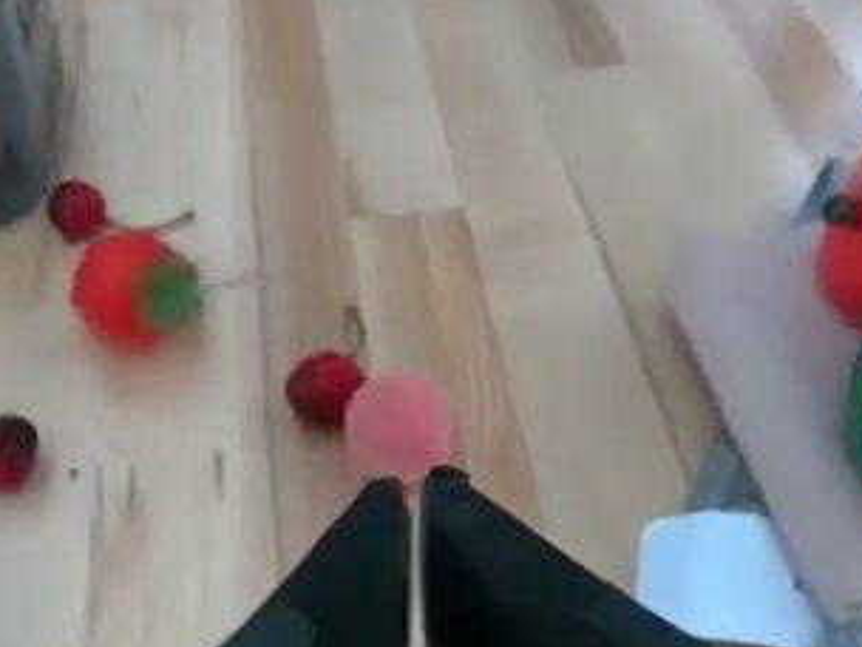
From where the picture was taken, the red strawberry at x=137, y=290 is about 30.0cm away.
For the red strawberry at x=137, y=290, the width is 3.8cm.
